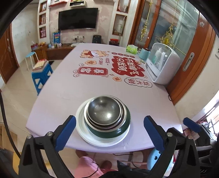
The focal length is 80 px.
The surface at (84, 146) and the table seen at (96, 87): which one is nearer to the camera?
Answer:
surface at (84, 146)
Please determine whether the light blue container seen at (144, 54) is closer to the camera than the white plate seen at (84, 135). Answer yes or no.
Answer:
no
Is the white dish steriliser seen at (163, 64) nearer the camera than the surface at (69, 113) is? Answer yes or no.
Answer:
no
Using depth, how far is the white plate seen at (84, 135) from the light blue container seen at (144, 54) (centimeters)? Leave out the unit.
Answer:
93.2
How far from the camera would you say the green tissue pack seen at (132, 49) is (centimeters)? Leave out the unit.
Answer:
89.7
